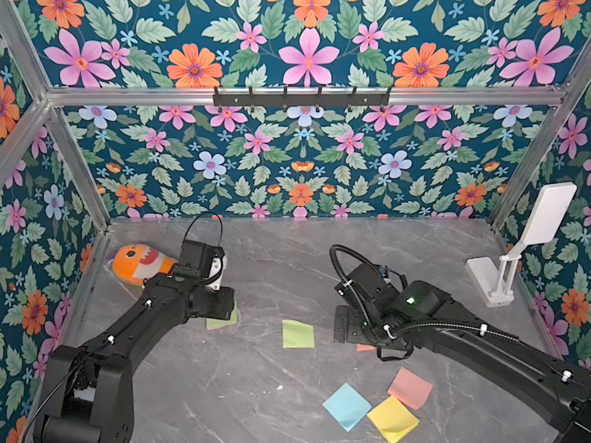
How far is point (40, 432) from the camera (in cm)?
46.4
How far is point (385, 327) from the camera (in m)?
0.559
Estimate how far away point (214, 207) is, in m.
1.232
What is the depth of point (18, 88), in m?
0.889
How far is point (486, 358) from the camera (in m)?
0.493
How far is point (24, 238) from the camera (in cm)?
91.6
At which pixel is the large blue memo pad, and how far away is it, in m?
(347, 406), 0.882 m
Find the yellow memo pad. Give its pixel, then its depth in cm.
(392, 420), 85.8 cm
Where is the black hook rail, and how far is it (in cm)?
(223, 97), 93.5 cm
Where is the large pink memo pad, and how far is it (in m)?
(409, 389), 0.901 m
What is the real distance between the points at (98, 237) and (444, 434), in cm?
106.3
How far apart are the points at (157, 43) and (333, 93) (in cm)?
39.7
